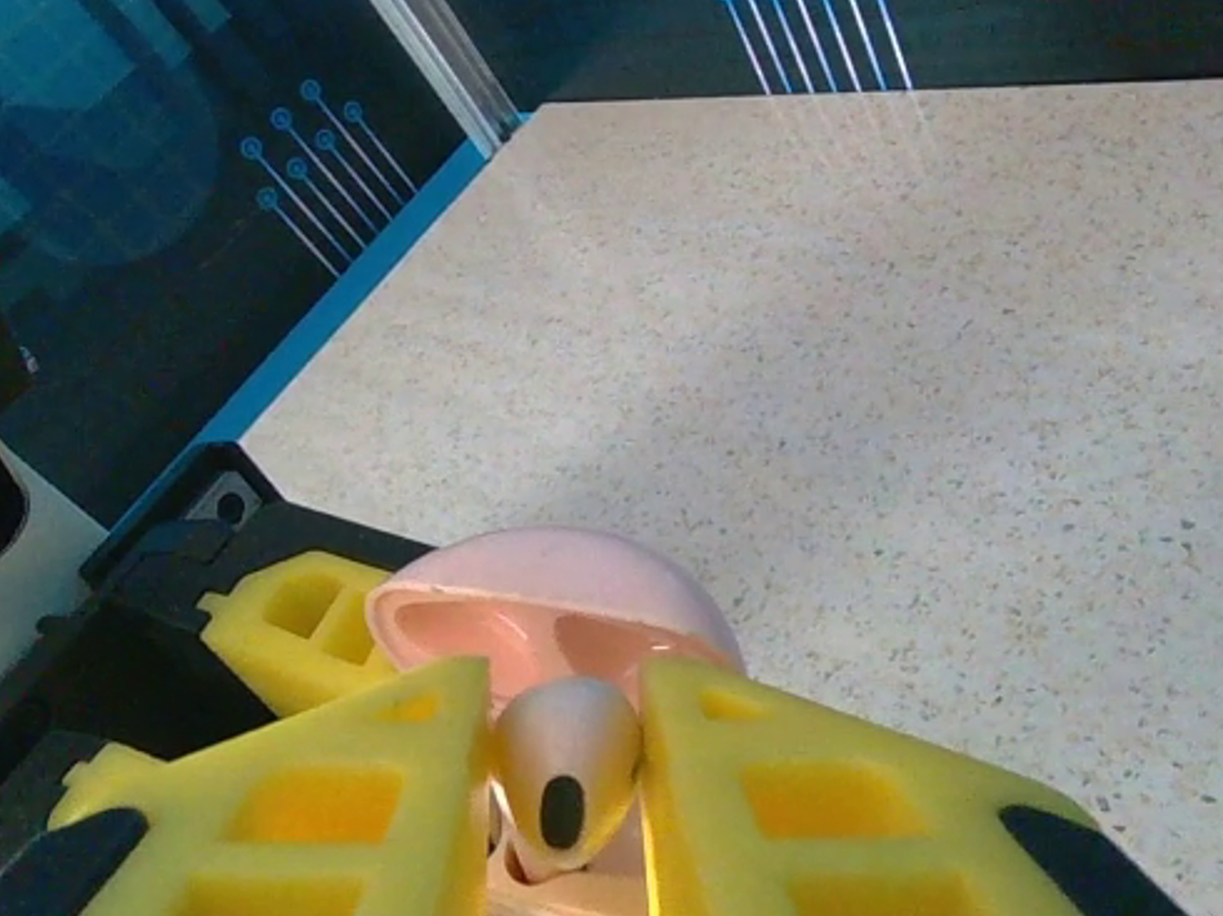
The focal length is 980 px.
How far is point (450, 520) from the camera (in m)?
0.56
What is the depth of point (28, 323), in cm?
72.4
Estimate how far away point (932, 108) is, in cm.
58.8
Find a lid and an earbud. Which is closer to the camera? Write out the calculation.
Lid: pixel (555, 605), depth ≈ 10.3 cm
Earbud: pixel (565, 742), depth ≈ 7.9 cm
Depths: 7.9 < 10.3
Closer to the camera: earbud
